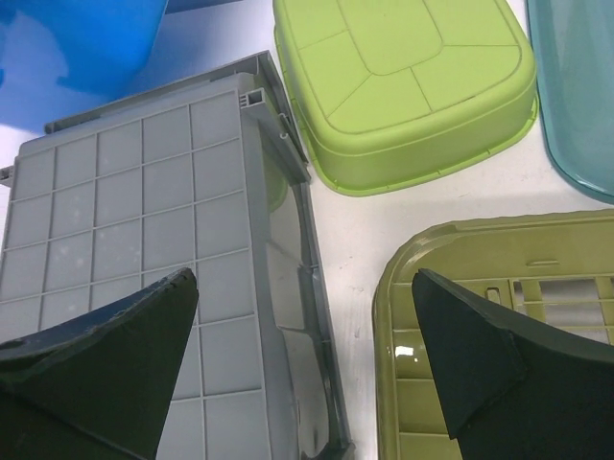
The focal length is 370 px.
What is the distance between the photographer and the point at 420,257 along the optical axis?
0.260m

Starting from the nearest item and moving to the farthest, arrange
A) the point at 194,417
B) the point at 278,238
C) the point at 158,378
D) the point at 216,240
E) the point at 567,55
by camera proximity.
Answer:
the point at 158,378
the point at 194,417
the point at 216,240
the point at 278,238
the point at 567,55

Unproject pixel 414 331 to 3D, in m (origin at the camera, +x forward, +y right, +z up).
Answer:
(0.249, 0.071, -0.066)

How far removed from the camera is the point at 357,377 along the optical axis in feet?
1.276

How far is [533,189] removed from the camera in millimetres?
401

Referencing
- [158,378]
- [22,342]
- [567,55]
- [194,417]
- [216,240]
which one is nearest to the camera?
[22,342]

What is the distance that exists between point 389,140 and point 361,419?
284 mm

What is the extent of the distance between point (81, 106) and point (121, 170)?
0.611 ft

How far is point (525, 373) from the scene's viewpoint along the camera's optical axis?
0.074m

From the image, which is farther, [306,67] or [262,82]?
[306,67]

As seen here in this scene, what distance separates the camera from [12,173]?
0.375 m

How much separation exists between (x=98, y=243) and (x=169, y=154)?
0.325 feet

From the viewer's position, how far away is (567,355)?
2.54 inches

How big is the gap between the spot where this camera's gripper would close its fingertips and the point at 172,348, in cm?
5.5

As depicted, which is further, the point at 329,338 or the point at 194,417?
the point at 329,338

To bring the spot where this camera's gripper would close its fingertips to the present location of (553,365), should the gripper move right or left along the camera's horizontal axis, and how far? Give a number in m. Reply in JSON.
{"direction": "right", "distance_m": 0.045}

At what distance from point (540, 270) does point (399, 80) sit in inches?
9.72

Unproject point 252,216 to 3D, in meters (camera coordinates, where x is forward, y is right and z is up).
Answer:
(0.294, -0.044, 0.013)

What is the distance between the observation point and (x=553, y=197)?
0.393 meters

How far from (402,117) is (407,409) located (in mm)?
274

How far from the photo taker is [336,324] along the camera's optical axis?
411mm

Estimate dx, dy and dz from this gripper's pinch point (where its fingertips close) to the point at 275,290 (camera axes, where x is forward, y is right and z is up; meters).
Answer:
(0.139, -0.024, -0.027)

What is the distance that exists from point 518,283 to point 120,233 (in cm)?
31.1

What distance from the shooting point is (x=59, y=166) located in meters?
0.362

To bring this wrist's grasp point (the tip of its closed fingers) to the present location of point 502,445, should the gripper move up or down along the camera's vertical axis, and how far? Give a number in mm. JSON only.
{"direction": "down", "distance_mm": 31}

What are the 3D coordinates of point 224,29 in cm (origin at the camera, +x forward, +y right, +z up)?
(59.7, -13.5, 32.9)
